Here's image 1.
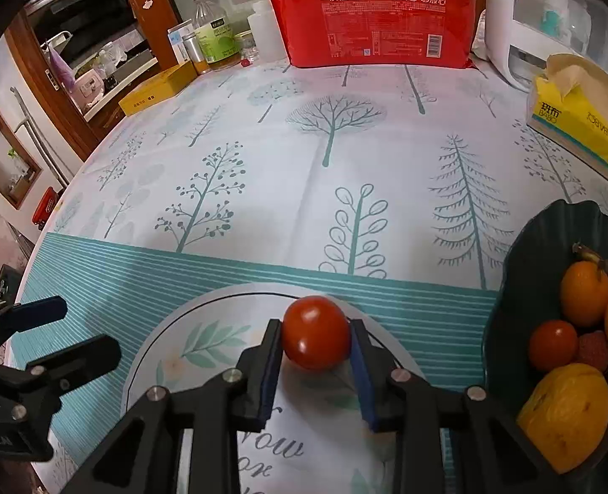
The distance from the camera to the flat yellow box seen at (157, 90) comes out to thirty-nine centimetres.
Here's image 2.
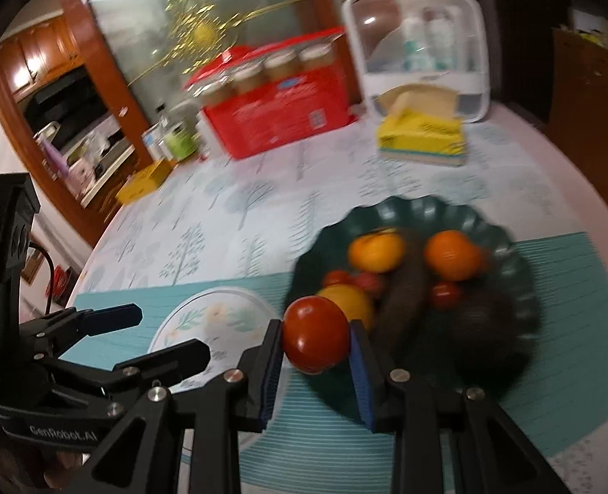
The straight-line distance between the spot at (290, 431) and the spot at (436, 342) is fourteen centimetres.
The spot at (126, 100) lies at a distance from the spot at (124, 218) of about thirty-nine centimetres.
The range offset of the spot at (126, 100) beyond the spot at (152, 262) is seventeen centimetres.
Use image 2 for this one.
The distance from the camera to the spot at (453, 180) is thirty centimetres.
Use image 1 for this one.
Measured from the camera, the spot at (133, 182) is twenty-five centimetres away.
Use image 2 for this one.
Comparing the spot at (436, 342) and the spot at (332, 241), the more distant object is the spot at (332, 241).
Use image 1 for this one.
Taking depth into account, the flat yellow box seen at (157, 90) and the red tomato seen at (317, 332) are fifty-five centimetres apart.
